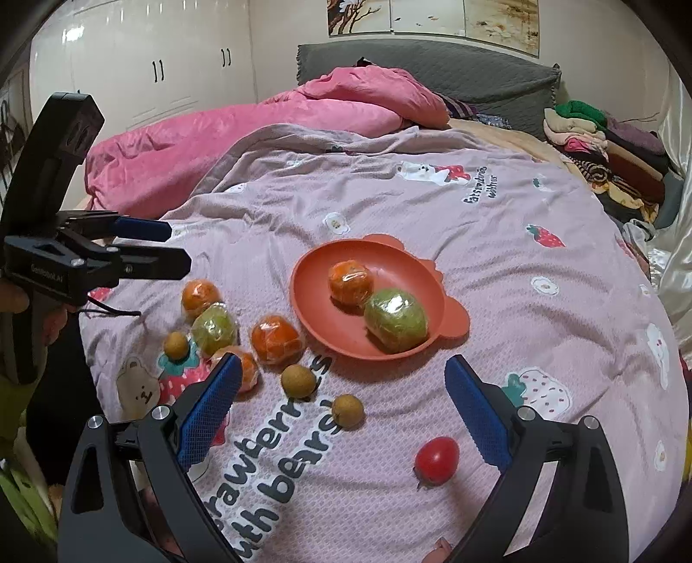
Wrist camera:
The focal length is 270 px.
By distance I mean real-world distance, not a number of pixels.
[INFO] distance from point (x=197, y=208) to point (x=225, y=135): 192 mm.
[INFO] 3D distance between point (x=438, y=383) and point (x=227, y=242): 302 mm.
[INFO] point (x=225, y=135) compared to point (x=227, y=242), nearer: Point (x=227, y=242).
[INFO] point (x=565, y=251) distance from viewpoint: 278 mm.
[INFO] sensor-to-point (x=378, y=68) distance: 774 mm.
